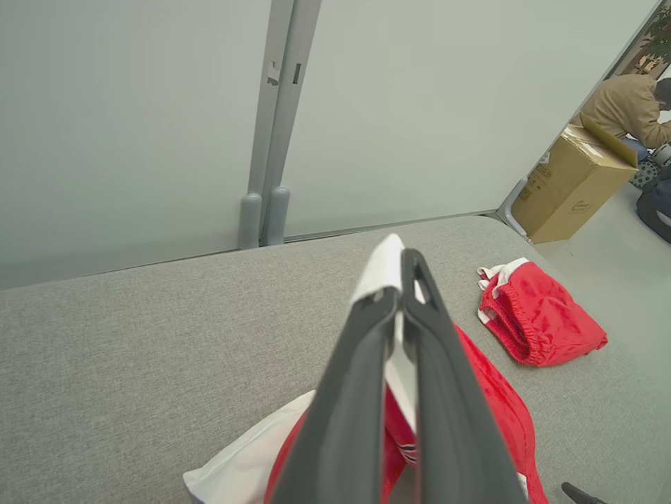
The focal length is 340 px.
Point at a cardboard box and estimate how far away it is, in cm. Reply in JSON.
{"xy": [588, 169], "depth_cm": 118.1}
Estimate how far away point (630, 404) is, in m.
0.447
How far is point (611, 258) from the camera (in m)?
1.610
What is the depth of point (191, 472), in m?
0.237
